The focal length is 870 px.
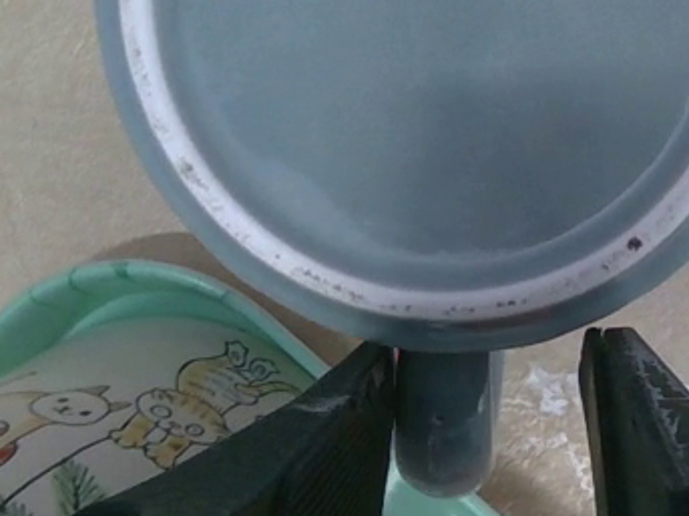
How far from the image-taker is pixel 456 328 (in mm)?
123

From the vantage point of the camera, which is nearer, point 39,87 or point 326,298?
point 326,298

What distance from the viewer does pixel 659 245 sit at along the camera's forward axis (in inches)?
4.41

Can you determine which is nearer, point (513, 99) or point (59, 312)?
point (513, 99)

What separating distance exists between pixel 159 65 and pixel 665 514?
0.09m

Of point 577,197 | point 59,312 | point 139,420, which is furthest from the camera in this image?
point 59,312

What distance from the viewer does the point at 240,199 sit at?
130 mm

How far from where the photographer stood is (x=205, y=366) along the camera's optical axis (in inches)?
7.76

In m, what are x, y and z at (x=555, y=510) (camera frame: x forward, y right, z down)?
(0.220, 0.054, 0.065)

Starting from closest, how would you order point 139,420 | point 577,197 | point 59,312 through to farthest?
point 577,197, point 139,420, point 59,312

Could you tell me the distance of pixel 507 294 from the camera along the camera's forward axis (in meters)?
0.12

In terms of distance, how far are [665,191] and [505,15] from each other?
1.30 inches

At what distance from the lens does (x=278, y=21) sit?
125 millimetres

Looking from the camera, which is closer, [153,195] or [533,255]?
[533,255]

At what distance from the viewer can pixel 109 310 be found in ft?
0.73

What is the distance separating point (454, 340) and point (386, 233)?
0.02 m

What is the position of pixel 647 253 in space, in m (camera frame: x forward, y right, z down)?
(0.113, 0.041, 0.000)

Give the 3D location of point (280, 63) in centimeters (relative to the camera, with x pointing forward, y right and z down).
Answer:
(12.5, -0.9, -2.7)

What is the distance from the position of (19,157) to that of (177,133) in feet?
0.38

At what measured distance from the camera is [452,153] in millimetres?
120

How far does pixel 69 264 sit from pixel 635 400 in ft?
0.55

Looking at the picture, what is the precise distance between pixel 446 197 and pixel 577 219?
0.02 meters

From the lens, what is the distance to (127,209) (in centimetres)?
23.0
